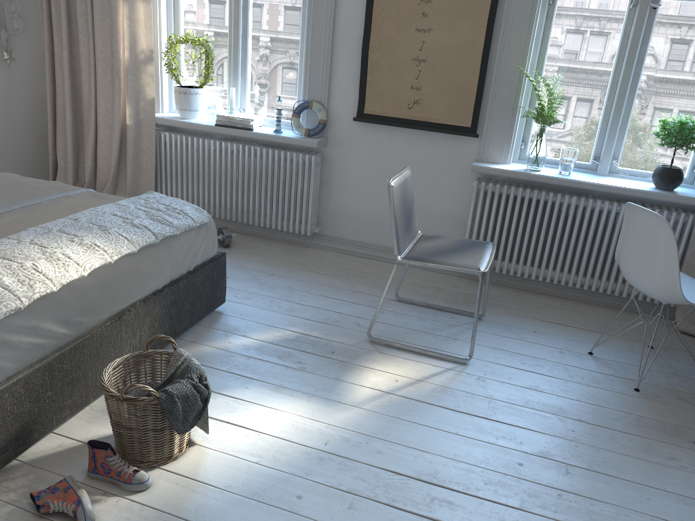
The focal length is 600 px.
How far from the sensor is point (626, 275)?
279 centimetres

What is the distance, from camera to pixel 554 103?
10.8ft

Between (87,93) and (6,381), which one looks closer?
(6,381)

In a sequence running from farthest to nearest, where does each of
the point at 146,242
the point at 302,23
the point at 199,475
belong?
the point at 302,23, the point at 146,242, the point at 199,475

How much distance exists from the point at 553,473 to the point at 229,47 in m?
3.30

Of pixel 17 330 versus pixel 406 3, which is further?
pixel 406 3

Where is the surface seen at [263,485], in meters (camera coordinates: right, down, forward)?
(-0.28, 0.71, 1.99)

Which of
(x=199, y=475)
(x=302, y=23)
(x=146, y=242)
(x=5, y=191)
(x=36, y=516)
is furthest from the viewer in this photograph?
(x=302, y=23)

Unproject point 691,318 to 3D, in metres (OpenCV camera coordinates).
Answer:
(1.93, 0.26, 3.37)

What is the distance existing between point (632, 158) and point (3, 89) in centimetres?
414

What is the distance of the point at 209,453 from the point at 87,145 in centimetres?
290

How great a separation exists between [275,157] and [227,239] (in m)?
0.62

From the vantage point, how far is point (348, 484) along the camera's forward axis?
2.02 metres

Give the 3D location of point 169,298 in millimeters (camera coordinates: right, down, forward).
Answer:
(-779, 116, 2631)

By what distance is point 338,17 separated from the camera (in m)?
3.66

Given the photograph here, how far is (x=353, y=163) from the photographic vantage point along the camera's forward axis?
12.9ft

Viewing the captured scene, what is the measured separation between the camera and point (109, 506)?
1844 millimetres

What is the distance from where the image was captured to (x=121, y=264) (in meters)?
2.30

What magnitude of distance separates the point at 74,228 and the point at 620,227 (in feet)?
9.21

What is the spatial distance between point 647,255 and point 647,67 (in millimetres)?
1314

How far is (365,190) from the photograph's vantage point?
13.0 ft

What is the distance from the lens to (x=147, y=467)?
202cm

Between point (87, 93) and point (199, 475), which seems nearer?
point (199, 475)
